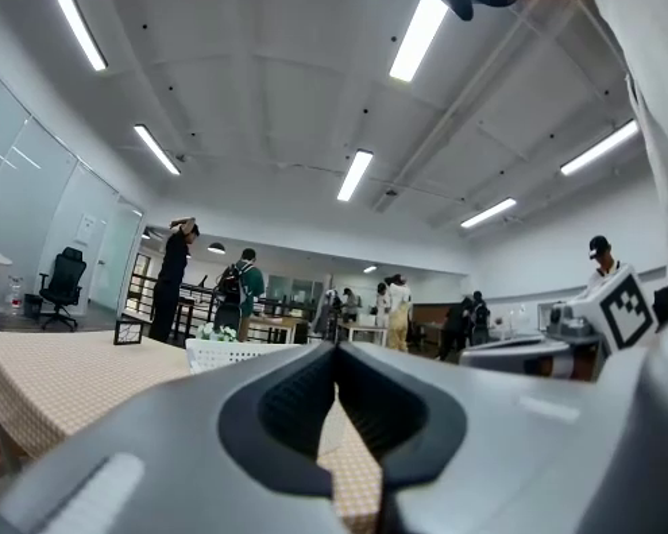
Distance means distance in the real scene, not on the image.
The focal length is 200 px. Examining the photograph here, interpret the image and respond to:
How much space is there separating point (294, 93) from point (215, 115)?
138.2cm

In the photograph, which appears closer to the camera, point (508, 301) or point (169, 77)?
point (169, 77)

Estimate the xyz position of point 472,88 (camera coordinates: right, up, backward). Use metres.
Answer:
(1.588, 1.932, -1.488)

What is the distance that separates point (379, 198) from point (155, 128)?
14.453 ft

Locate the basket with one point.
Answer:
[242,356]

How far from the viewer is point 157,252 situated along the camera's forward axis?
4690mm

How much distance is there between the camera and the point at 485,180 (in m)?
2.86

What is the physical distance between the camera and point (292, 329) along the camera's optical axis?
105.83 inches

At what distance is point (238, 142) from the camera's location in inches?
116.44

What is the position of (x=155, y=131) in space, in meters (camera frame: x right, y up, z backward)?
(-3.113, 2.260, -2.332)

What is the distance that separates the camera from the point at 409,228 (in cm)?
445.7

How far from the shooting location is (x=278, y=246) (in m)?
3.88

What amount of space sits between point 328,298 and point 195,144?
3.85m

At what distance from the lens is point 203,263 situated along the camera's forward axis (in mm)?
4980

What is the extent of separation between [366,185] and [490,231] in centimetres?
326.2

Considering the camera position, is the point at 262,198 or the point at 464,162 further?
the point at 262,198

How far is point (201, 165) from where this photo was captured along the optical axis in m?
3.39

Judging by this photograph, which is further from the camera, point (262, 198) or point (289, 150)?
point (262, 198)
